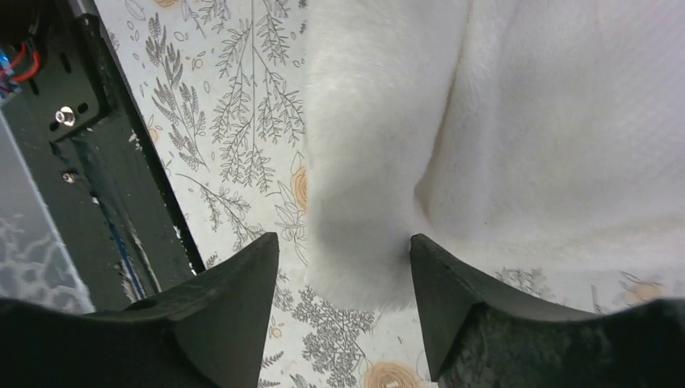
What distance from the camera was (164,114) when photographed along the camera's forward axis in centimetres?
25.4

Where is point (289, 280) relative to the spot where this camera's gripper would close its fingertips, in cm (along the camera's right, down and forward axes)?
(-3.9, 4.2, 10.1)

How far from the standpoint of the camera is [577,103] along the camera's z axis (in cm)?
15.7

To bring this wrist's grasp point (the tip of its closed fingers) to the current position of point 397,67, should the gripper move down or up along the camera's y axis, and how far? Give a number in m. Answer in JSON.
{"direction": "up", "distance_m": 0.063}

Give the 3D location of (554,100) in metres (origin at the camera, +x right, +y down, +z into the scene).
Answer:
(0.096, -0.045, 0.159)

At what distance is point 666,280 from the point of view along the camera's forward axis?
0.166 m

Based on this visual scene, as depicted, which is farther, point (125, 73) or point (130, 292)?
point (130, 292)

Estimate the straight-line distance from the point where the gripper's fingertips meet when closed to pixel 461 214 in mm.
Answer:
68

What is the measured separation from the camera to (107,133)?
0.891 ft

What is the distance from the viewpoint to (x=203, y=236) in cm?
26.4

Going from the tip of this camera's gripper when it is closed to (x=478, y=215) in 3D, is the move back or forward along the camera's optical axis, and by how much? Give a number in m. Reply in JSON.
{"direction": "forward", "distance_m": 0.028}

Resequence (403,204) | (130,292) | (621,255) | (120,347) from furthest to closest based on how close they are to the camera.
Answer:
(130,292), (621,255), (403,204), (120,347)

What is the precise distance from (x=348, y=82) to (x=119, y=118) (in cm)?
22.8

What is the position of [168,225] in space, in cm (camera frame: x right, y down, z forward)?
(-13.8, 2.1, 27.1)

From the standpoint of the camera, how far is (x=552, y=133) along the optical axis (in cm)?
16.1

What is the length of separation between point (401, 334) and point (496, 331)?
0.594 ft

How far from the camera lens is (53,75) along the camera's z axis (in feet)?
0.872

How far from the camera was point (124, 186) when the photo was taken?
0.904 ft

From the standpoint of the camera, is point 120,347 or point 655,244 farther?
point 655,244

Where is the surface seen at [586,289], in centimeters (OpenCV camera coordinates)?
(12.3, 4.7, 17.8)

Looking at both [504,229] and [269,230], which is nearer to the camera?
[504,229]

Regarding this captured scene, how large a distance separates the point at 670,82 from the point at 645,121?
0.019 meters

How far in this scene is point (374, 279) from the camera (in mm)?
149

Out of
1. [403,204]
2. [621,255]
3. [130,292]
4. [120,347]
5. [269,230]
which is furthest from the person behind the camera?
[130,292]

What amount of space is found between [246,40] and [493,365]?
0.748ft

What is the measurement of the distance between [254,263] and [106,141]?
0.237 meters

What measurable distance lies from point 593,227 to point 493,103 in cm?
7.6
